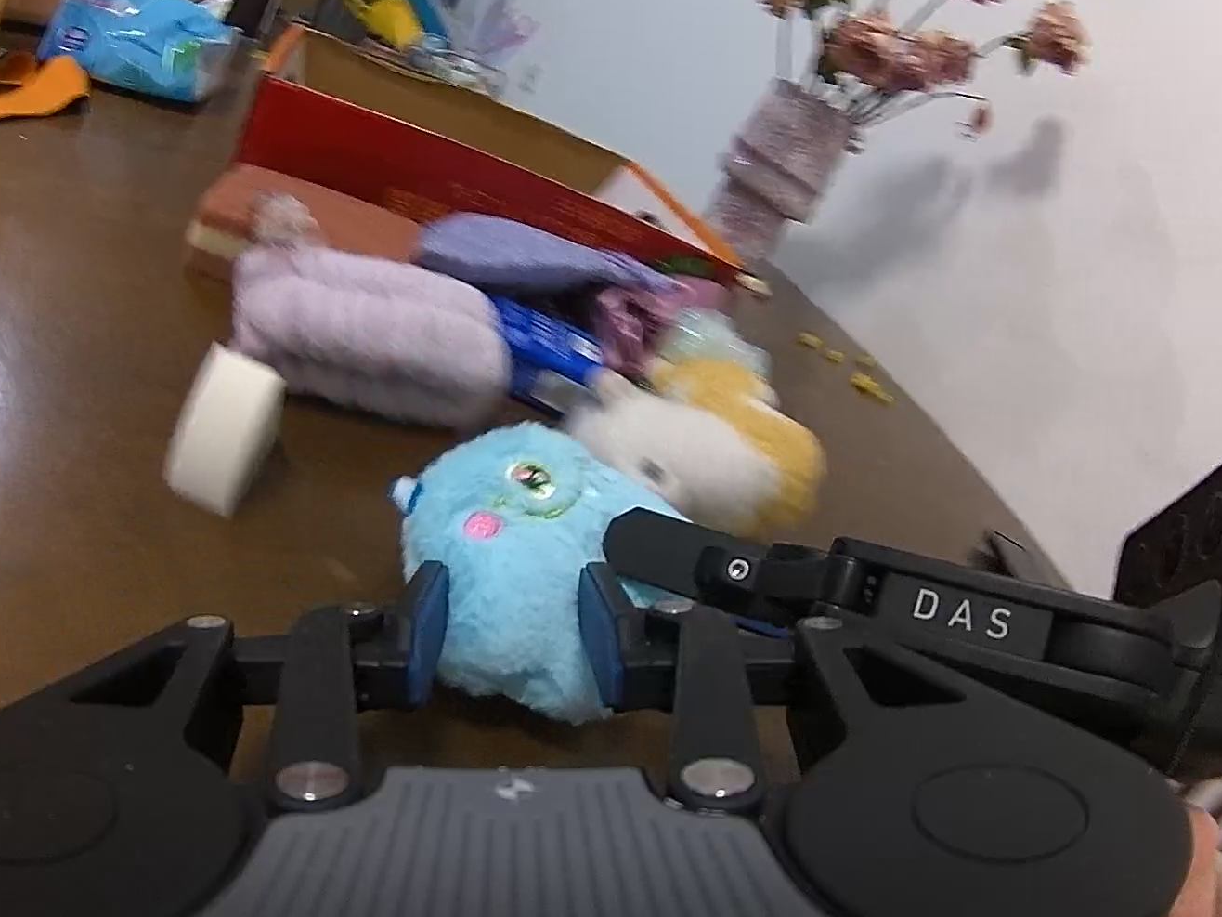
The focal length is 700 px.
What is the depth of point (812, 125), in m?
0.725
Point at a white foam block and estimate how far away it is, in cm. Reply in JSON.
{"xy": [224, 438], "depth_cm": 17.9}
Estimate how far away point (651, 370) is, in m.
0.344
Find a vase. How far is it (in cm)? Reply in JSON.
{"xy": [781, 162], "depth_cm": 75.3}
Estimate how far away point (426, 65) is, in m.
2.126
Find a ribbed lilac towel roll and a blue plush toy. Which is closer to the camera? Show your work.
Ribbed lilac towel roll: at (405, 343), depth ~ 23.5 cm
Blue plush toy: at (518, 506), depth ~ 15.9 cm
Comparison: 15.9 < 23.5
Closer: blue plush toy
